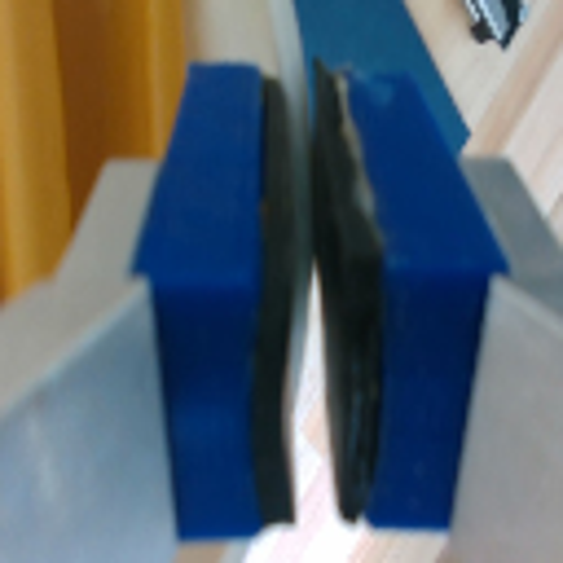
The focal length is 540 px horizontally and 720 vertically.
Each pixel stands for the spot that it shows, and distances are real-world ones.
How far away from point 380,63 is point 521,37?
0.437 feet

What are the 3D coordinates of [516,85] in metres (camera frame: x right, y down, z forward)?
(0.208, -0.129, 0.487)

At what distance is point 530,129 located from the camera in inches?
19.58

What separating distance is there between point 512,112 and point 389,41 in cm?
12.9

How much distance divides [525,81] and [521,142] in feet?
0.13

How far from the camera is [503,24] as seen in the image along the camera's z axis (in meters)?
0.43

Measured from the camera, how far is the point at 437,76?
466 mm

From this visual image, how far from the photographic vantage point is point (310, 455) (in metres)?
0.50

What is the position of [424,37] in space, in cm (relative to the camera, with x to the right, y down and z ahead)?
(12.0, -15.3, 46.0)

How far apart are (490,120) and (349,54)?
5.51 inches

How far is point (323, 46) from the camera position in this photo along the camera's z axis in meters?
0.44

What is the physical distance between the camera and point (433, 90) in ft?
1.53

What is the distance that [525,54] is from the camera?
0.48 m

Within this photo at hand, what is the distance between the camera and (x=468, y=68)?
0.47m

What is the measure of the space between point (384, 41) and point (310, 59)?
6.5cm

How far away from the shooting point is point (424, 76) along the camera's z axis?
1.518ft

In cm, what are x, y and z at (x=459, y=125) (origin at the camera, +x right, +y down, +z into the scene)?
(15.4, -10.1, 47.6)
